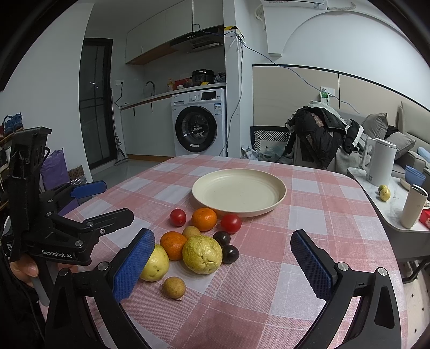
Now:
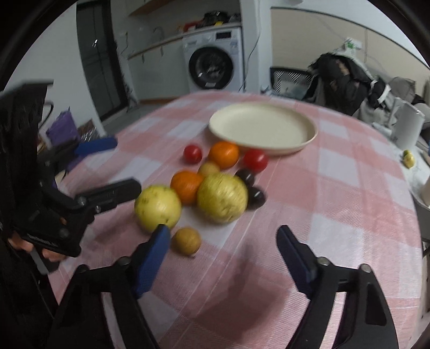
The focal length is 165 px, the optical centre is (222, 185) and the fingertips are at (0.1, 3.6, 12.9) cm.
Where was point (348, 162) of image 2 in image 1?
[317, 214]
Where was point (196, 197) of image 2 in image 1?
[181, 253]
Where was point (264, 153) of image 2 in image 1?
[238, 216]
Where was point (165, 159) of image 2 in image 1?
[154, 220]
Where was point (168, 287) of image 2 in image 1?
[159, 324]
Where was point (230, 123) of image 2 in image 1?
[210, 190]
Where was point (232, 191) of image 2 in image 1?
[210, 248]
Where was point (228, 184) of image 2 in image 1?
[207, 243]
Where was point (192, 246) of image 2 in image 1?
[178, 292]
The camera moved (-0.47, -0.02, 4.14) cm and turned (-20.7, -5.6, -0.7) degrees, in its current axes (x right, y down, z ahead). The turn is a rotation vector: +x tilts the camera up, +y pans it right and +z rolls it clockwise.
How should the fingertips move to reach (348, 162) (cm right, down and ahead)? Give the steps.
In image 1: (317, 214)
Lens distortion: too large to triangulate
Estimated depth: about 21.6 cm
Right of the camera: about 21.1 cm
Down from the camera: about -4.0 cm
From the fingertips = (right, down, depth) - fingertips = (21.1, -4.0, 21.6) - (0.1, 3.6, 12.9) = (21.0, -7.6, 8.7) cm
Would closing now pinch that exact spot? no
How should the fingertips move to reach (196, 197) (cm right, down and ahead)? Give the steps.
In image 1: (181, 253)
Lens distortion: small
Without the rotation = (181, 253) rotated by (20.7, 5.6, 0.7) degrees = (200, 189)
Parallax in y = 189 - 197 = -8 px, too small to triangulate
Estimated depth: about 16.8 cm
Right of the camera = (x - centre x) * depth / focal length = (196 - 222) * 16.8 / 165 = -2.6 cm
Down from the camera = (y - centre y) * depth / focal length = (197 - 185) * 16.8 / 165 = 1.2 cm
From the fingertips = (right, down, depth) - fingertips = (-2.6, 1.2, 16.8) - (0.1, 3.6, 12.9) = (-2.7, -2.4, 3.9) cm
Would closing now pinch that exact spot? no
